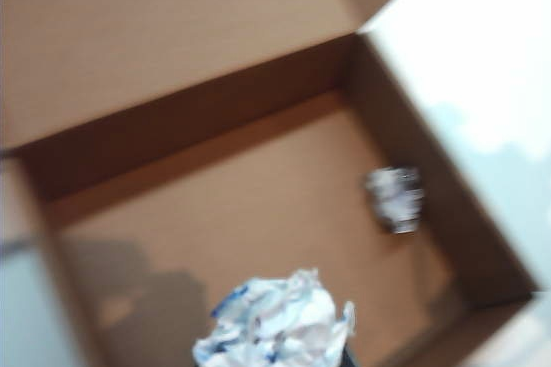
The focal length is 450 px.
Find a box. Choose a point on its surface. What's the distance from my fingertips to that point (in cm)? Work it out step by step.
Where the fingertips would meet: pixel (282, 356), depth ≈ 9.5 cm
Box: pixel (199, 112), depth ≈ 25.9 cm
Forward = object depth - fingertip depth = 25.9 - 9.5 = 16.4 cm
Right of the fingertips ≈ -6.3 cm
Down from the fingertips ≈ -7.3 cm
Total distance = sqrt(forward^2 + right^2 + down^2) = sqrt(16.4^2 + (-6.3)^2 + (-7.3)^2) = 19.0 cm
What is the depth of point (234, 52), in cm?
24.5
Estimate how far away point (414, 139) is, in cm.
29.4
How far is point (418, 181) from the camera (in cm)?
29.7
